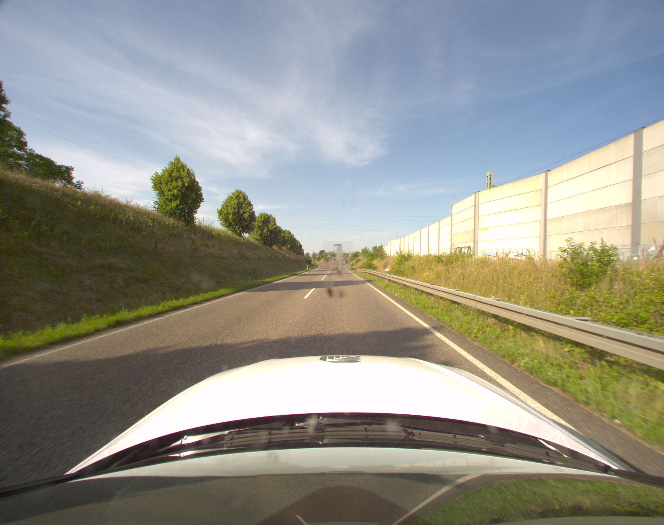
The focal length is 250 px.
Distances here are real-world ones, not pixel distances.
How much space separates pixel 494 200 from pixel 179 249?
23.8m

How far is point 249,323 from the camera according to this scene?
6301 mm

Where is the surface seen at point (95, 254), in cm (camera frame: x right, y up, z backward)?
(-1106, 31, -1138)

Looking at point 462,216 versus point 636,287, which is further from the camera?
point 462,216

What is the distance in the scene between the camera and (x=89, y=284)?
31.3ft

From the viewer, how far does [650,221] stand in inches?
403

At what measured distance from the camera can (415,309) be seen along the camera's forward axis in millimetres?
7960

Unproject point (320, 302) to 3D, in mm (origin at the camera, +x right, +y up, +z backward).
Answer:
(-606, -1561, -9540)

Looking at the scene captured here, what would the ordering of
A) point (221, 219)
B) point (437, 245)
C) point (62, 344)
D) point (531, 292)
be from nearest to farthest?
point (62, 344) → point (531, 292) → point (437, 245) → point (221, 219)

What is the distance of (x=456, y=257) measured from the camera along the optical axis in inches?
666

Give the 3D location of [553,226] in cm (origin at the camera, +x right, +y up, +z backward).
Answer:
(1322, 208, -1515)

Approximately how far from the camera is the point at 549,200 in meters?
15.5

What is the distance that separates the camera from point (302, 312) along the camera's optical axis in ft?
24.7

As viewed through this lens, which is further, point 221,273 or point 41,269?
point 221,273

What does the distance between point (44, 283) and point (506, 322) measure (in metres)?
13.8

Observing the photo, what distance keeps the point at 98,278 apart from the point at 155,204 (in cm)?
1667

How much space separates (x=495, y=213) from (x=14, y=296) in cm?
2499

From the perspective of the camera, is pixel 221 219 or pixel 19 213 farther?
pixel 221 219

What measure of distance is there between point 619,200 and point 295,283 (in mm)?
17977

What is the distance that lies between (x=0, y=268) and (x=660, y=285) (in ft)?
58.0

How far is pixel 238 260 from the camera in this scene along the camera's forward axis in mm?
26579

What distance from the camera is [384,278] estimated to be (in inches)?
743

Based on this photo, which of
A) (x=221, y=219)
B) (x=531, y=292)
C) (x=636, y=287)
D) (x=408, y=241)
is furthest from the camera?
(x=408, y=241)
